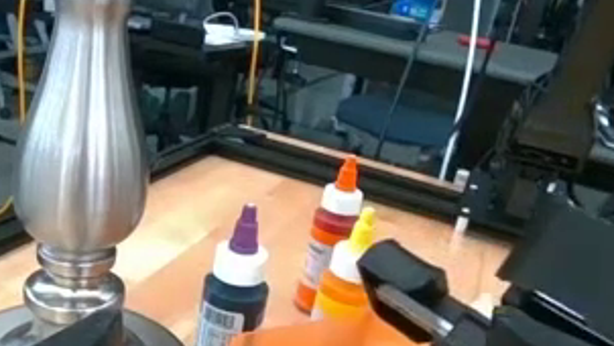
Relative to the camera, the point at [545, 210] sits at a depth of 10 inches.
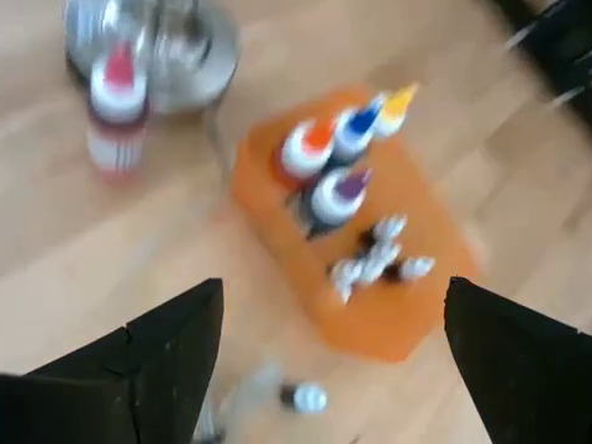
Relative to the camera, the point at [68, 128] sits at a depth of 11 inches.
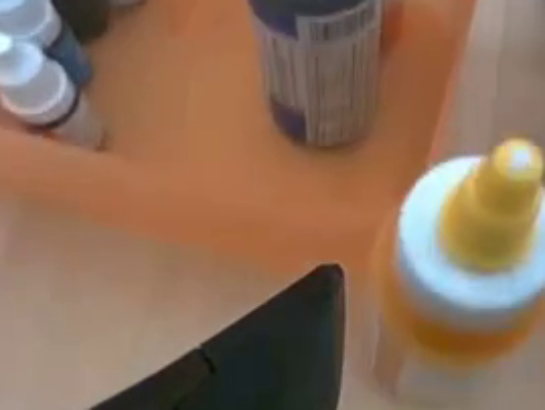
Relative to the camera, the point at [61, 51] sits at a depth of 8 inches.
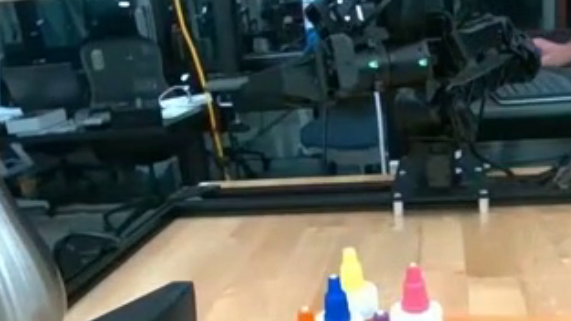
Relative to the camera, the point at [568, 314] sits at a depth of 18 inches.
